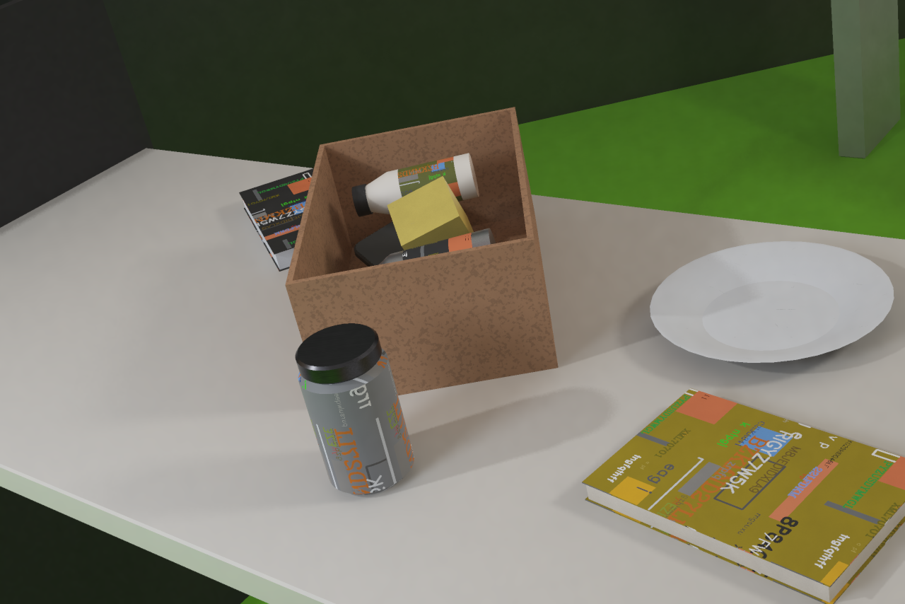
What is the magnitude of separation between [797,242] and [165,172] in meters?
0.876

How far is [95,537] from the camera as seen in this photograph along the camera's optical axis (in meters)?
1.738

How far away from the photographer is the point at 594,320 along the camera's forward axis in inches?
41.44

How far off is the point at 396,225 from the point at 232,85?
255.0 centimetres

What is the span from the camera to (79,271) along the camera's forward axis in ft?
4.505

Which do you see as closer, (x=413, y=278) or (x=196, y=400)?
(x=413, y=278)

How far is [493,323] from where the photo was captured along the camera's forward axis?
0.978 metres

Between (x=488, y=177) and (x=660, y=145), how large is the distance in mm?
2119

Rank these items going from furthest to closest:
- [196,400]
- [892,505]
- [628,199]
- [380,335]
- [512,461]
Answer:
[628,199] > [196,400] > [380,335] > [512,461] > [892,505]

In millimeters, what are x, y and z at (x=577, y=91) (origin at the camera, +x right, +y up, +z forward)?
(371, 621, 3578)

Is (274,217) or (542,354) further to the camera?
(274,217)

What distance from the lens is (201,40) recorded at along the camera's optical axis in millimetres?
3413

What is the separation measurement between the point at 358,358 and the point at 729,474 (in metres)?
0.265

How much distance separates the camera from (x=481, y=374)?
1.002 m

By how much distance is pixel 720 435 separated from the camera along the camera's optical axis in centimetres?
85.1

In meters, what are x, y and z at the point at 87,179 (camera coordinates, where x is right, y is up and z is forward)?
(-0.493, 0.165, 1.636)

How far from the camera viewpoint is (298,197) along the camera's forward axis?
1.374 metres
